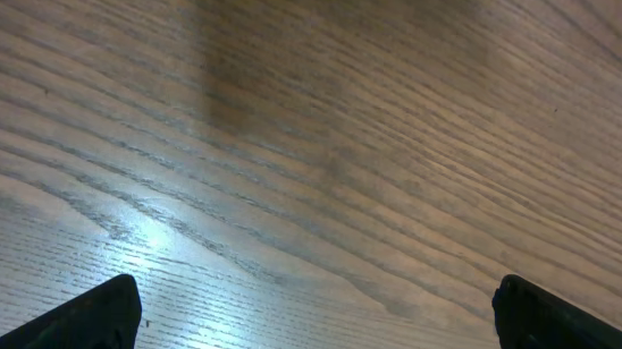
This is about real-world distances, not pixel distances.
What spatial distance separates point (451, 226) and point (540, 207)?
0.06 metres

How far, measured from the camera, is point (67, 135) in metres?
0.17

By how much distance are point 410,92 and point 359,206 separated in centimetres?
6.9

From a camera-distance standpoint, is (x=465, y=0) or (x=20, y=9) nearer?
(x=20, y=9)

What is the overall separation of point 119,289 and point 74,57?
0.417 feet

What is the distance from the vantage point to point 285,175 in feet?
0.64

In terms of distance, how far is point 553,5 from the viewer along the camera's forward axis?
202 millimetres

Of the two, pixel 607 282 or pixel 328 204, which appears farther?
pixel 607 282

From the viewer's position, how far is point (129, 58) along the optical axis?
16.9 cm

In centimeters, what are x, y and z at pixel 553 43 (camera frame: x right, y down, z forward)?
(13.9, -7.5, 20.7)

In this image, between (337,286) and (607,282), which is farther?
(607,282)

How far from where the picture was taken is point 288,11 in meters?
0.18

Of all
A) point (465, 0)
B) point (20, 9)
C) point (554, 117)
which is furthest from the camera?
point (554, 117)

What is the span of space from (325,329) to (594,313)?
0.20 m

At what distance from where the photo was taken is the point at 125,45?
6.61 inches

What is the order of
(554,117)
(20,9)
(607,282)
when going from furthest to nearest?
(607,282) > (554,117) > (20,9)

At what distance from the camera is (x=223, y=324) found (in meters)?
0.21

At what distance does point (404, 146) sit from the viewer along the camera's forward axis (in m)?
0.20

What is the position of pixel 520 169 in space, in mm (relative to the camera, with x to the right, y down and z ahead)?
(127, -3, 221)

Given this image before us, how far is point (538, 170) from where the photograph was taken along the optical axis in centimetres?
22.4

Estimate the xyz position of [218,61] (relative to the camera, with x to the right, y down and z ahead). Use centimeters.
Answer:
(-4.5, -5.4, 17.7)

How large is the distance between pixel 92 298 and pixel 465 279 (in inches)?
8.39
